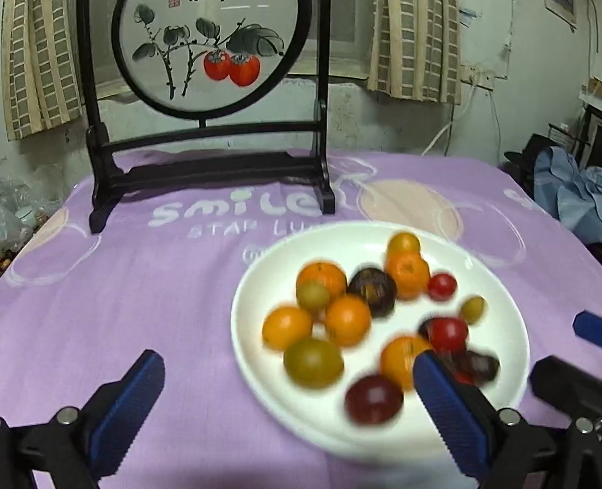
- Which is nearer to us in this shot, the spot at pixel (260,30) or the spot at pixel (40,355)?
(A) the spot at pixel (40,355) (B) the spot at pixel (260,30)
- (A)
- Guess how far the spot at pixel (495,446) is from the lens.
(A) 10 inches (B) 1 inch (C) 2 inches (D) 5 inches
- (C)
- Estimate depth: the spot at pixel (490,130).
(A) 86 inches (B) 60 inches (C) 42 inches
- (C)
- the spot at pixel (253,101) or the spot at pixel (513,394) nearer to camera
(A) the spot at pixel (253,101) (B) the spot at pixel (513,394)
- (B)
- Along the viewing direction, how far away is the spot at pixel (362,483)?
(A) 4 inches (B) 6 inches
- (B)
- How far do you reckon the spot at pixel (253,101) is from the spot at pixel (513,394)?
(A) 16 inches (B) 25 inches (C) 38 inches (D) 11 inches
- (A)
